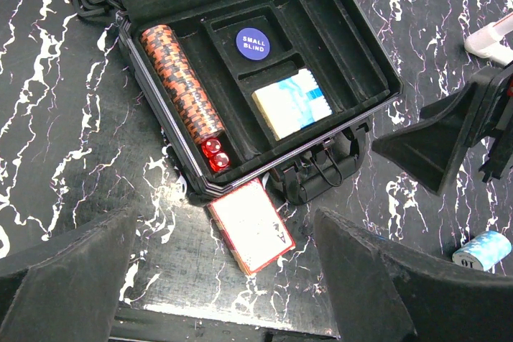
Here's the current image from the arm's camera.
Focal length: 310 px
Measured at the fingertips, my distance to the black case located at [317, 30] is 37 centimetres.
